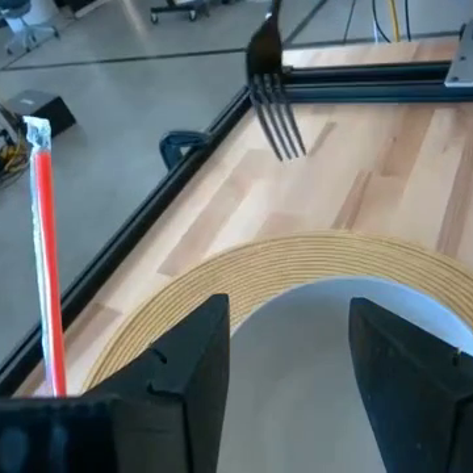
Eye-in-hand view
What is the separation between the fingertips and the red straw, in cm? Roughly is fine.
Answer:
13 centimeters
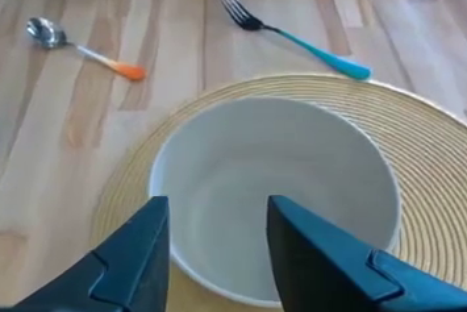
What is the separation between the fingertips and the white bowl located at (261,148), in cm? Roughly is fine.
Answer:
26 centimeters
